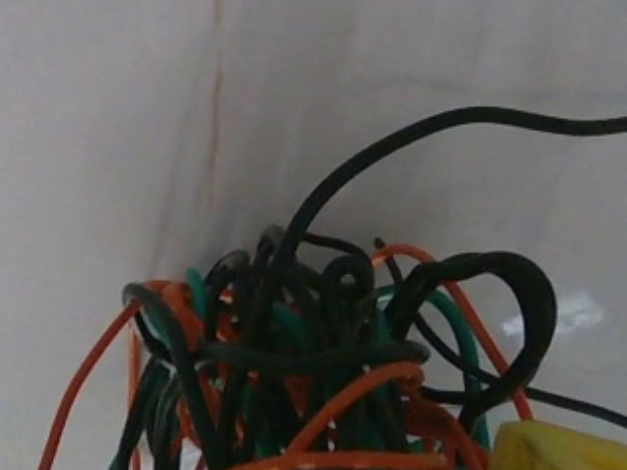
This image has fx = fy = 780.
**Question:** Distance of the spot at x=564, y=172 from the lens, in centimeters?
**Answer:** roughly 16.0 cm

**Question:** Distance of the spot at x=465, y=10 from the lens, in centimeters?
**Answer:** roughly 15.1 cm

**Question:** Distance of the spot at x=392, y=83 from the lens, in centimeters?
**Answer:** roughly 15.4 cm

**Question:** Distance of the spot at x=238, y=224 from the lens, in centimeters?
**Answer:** roughly 16.1 cm

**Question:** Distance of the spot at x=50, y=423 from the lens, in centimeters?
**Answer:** roughly 17.1 cm

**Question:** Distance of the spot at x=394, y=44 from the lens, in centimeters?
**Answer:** roughly 15.2 cm

